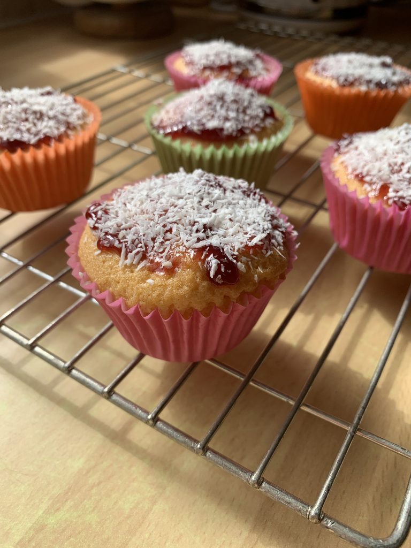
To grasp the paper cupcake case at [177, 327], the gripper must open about 5.9 cm.
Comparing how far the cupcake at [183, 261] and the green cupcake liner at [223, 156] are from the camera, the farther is the green cupcake liner.
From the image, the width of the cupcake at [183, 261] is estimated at 7.2 cm.
